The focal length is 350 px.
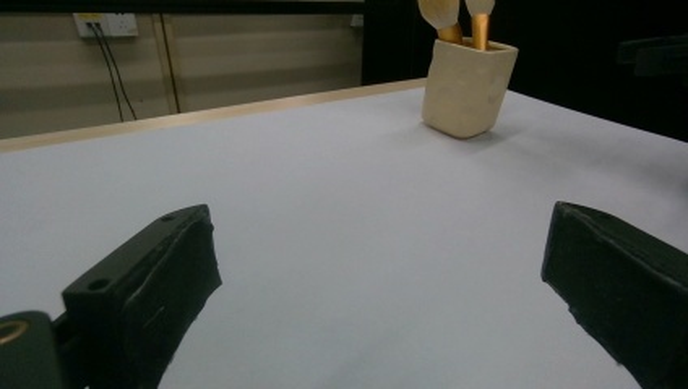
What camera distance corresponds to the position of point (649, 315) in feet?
0.207

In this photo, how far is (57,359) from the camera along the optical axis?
49 millimetres

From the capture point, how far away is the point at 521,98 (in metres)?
0.637

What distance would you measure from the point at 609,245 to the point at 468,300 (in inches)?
6.54

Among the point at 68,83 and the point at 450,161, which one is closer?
the point at 450,161

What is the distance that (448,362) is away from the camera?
0.187 m

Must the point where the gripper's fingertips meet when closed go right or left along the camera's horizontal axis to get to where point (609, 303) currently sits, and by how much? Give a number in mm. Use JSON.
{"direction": "right", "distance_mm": 44}

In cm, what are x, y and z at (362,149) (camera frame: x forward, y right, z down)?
(40.0, 2.3, -5.0)

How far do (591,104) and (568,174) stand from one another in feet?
2.103

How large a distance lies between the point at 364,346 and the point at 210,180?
0.684 ft

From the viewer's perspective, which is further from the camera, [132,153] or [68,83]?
[68,83]

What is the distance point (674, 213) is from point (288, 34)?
5.155ft

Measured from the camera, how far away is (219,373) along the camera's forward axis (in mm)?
172

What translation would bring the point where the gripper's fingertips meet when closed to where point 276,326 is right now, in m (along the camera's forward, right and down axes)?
(0.085, -0.048, 0.068)

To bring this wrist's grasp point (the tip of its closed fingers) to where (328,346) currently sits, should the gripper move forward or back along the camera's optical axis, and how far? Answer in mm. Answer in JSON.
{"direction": "forward", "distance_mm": 77}

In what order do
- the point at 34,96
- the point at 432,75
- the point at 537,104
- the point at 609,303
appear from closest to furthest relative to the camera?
the point at 609,303
the point at 432,75
the point at 537,104
the point at 34,96

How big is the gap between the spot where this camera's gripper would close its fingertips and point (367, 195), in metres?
0.210

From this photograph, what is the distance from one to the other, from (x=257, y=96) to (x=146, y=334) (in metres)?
1.703

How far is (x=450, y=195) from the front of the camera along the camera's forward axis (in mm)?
333

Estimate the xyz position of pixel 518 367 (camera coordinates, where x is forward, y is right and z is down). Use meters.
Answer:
(0.188, 0.095, 0.094)

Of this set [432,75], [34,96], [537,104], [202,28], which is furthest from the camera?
[202,28]

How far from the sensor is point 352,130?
44.7cm

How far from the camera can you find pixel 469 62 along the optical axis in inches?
15.63

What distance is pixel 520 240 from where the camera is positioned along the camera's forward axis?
0.926 ft

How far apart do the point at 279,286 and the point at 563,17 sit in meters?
1.027

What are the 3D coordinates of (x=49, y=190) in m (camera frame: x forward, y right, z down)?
(0.289, -0.244, -0.003)

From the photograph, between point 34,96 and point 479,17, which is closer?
point 479,17
